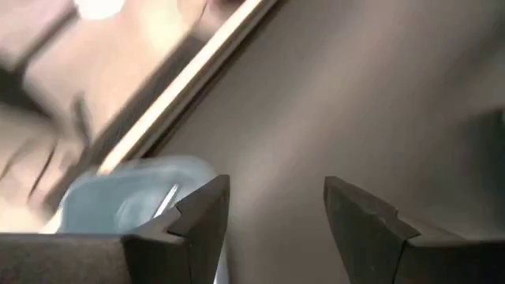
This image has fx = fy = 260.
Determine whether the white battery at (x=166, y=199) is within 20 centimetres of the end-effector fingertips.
No
